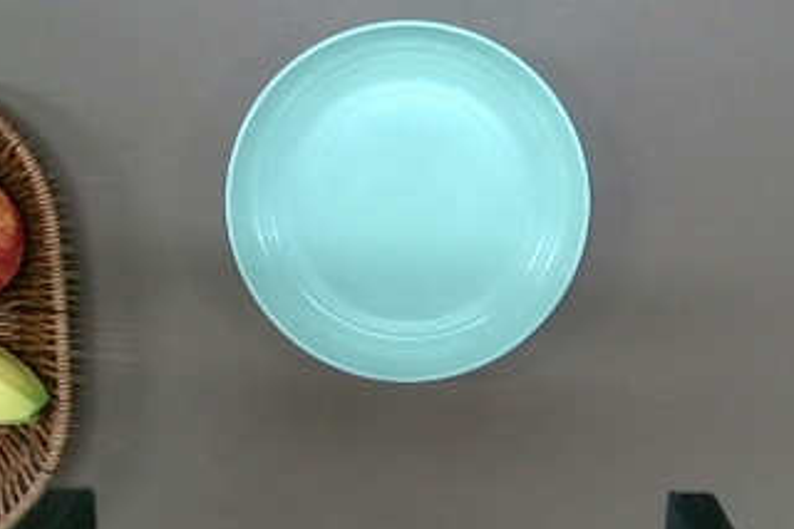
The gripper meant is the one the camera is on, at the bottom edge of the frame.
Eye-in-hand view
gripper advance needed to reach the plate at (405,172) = 38.2 cm
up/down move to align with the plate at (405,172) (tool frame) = Up: 1.5 cm
